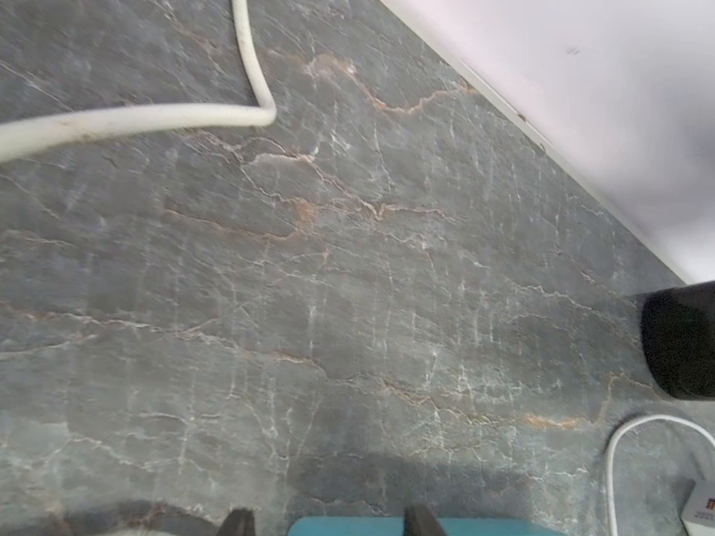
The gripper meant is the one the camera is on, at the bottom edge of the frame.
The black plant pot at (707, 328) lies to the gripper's right.
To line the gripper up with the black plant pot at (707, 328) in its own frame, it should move 292 mm right and 65 mm down.
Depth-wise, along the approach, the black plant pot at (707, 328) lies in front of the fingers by 199 mm.
